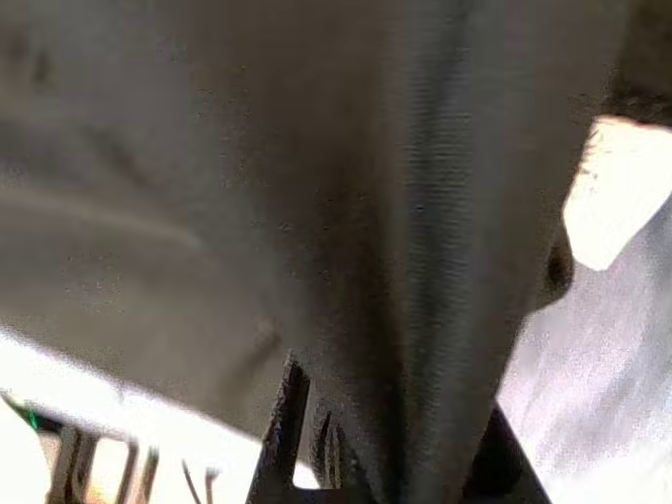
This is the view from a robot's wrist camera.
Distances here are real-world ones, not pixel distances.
Straight-line distance, the spot at (630, 466) to the spot at (592, 399): 2.5 centimetres.
Straight-line distance, the spot at (631, 265) to the spot at (134, 491): 71.4 centimetres.
Straight-line distance, the spot at (630, 332) to the spot at (666, 392): 1.9 centimetres.
Judging by eye, the spot at (630, 466) is 17.1 centimetres from the camera.
Between the spot at (592, 399) and the spot at (632, 204), the one lying at greater depth is the spot at (592, 399).
